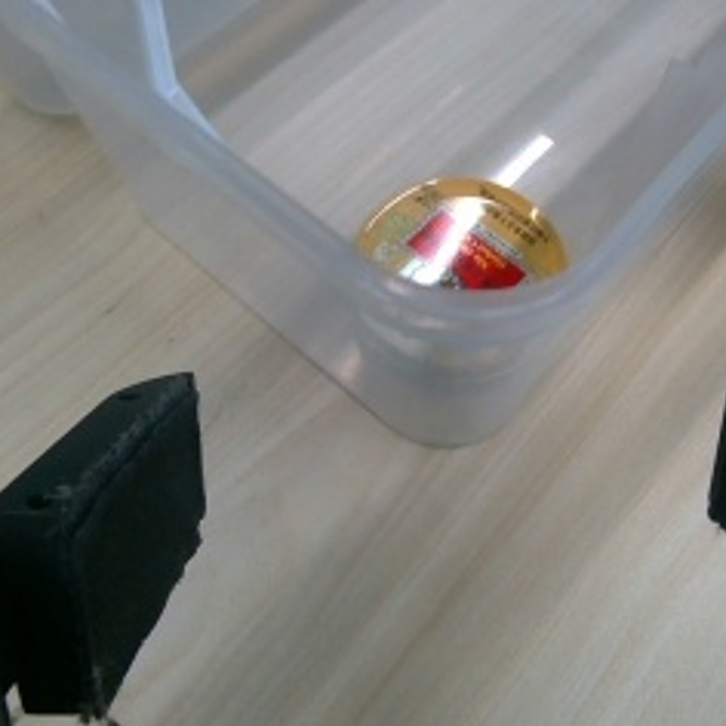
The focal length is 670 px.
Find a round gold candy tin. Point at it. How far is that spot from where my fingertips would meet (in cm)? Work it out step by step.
Where the fingertips would meet: at (460, 407), depth ≈ 11.2 cm
Round gold candy tin: at (459, 235), depth ≈ 21.5 cm
Forward = object depth - fingertip depth = 21.5 - 11.2 = 10.3 cm
Right of the fingertips ≈ 1.0 cm
Down from the fingertips ≈ -4.9 cm
Straight-line distance = sqrt(forward^2 + right^2 + down^2) = sqrt(10.3^2 + 1.0^2 + (-4.9)^2) = 11.4 cm
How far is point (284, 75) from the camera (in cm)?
28.0
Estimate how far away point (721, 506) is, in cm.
9.4
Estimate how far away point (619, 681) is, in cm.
19.0
